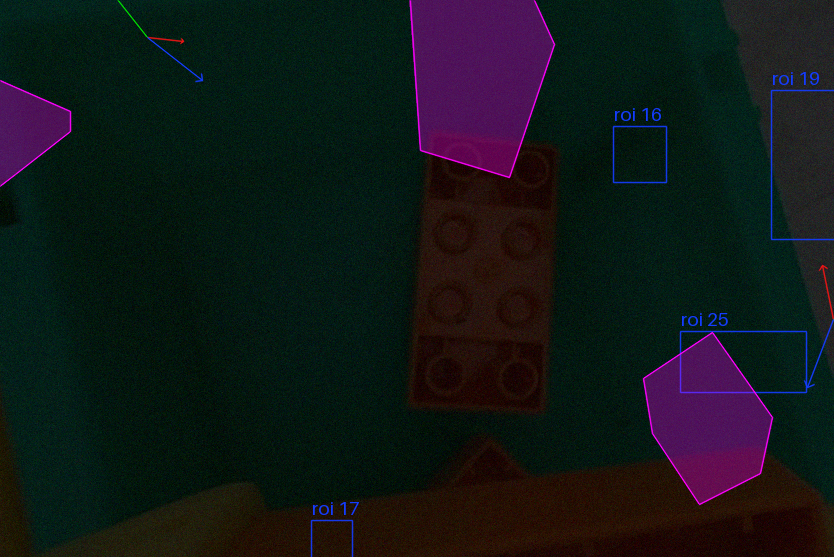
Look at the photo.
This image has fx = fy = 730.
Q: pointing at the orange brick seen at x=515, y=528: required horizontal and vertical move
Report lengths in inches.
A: left: 0.1, up: 0.7
